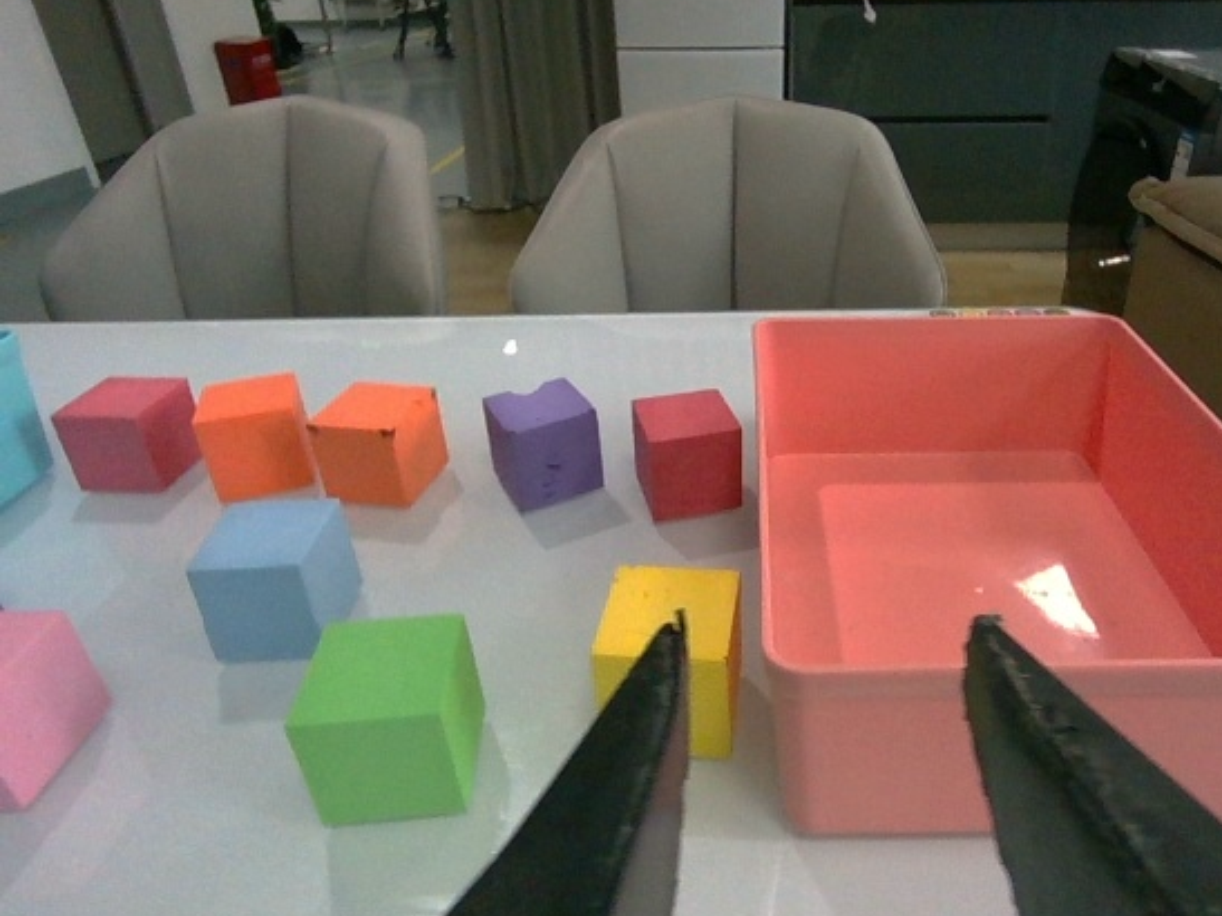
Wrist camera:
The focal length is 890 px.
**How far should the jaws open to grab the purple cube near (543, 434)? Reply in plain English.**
That'd be about 7.5 centimeters.

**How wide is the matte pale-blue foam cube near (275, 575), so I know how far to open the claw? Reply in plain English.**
Close to 9.0 centimeters.

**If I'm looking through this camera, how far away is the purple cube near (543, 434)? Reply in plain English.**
Roughly 55.9 centimeters.

